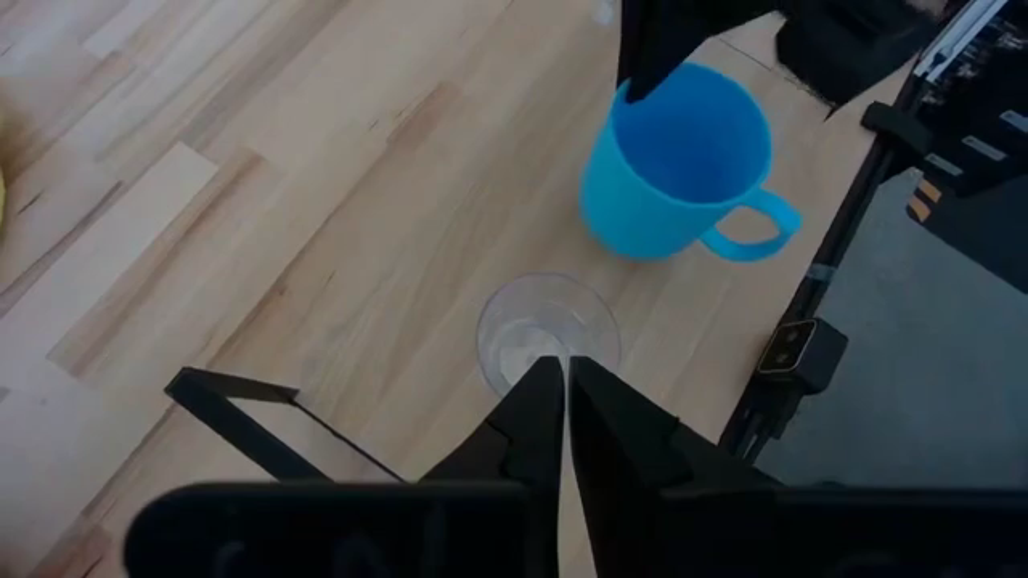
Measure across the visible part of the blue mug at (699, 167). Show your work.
True size ≈ 10.8 cm
Edges: (582, 207), (771, 144)
Apparent size = sqrt((771 - 582)^2 + (207 - 144)^2) = 199 px
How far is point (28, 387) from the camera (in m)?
0.355
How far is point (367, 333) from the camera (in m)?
0.338
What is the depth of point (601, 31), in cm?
41.1
